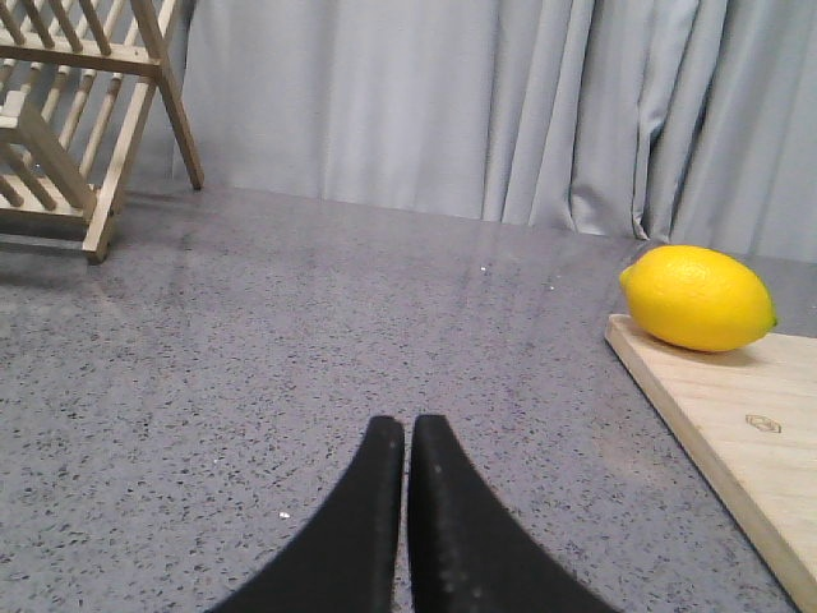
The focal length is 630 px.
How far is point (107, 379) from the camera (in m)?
0.312
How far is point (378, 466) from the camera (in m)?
0.092
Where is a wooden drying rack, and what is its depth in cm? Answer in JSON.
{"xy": [52, 171], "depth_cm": 40.1}
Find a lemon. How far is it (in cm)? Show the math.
Pixel: (693, 296)
Endpoints: (698, 247), (698, 349)
Span in pixels = 349 - 247 = 102 px
True span ≈ 6.4 cm
Distance = focal length · true span / span in pixels = 630 · 6.4 / 102 = 39.5 cm
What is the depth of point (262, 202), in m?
0.710
